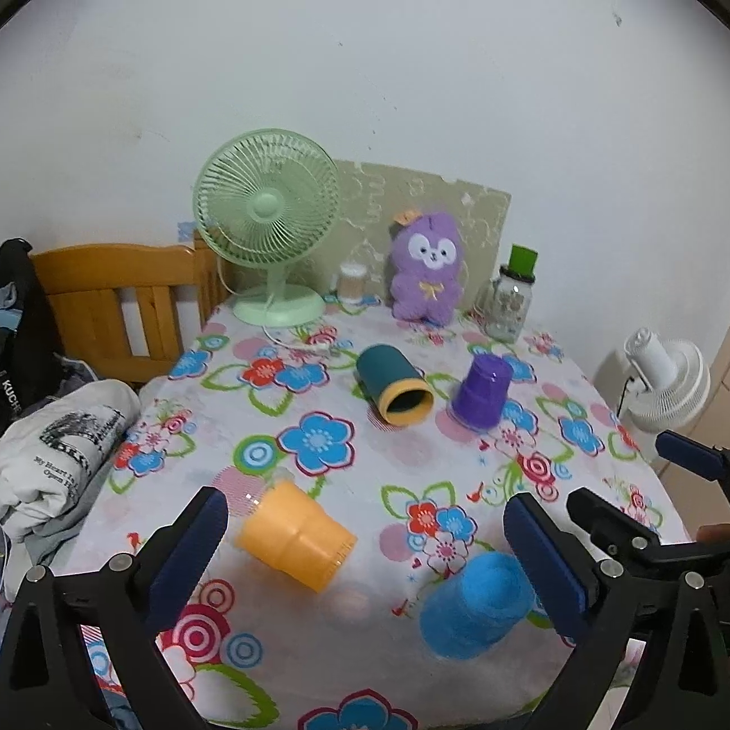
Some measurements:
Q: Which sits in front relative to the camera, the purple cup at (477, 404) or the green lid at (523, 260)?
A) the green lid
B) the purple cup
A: B)
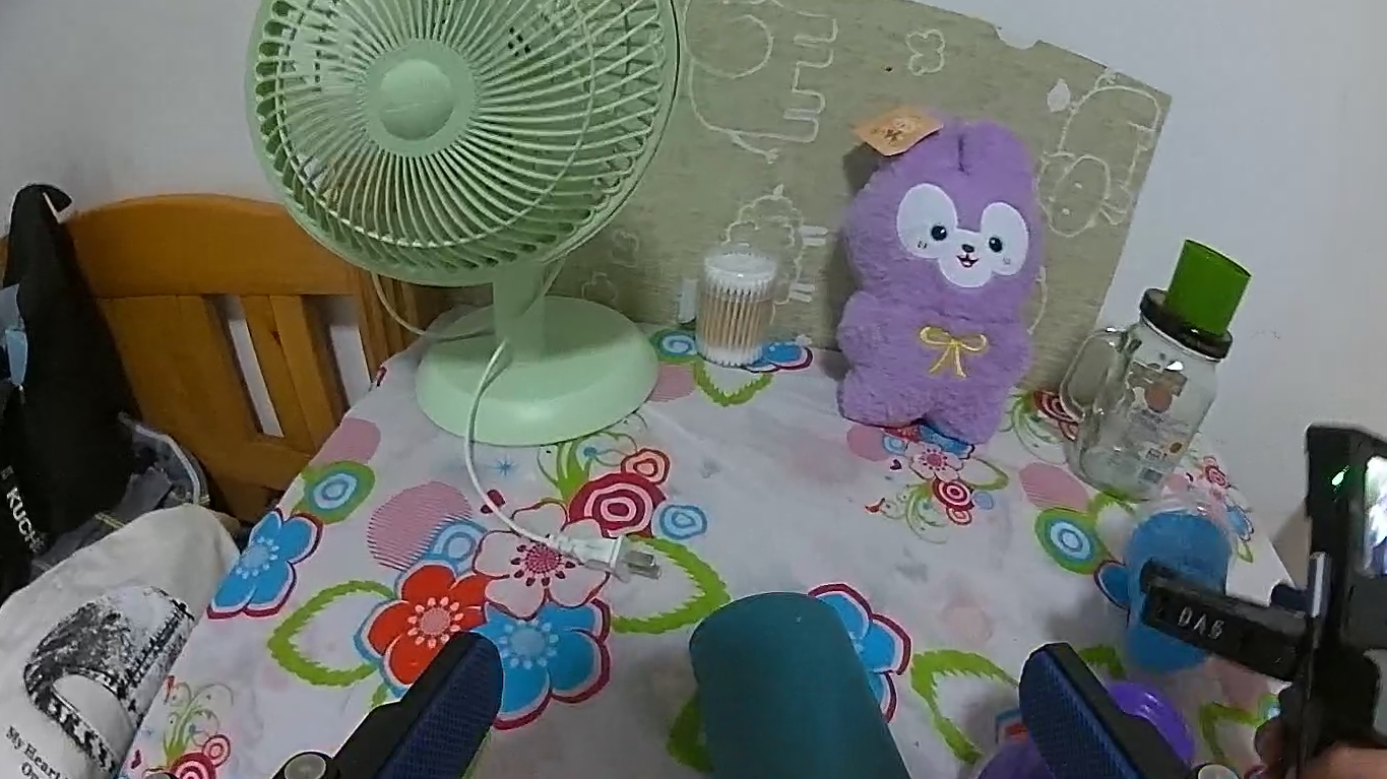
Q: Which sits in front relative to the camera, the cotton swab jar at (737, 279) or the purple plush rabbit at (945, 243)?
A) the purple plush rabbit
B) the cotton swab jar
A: A)
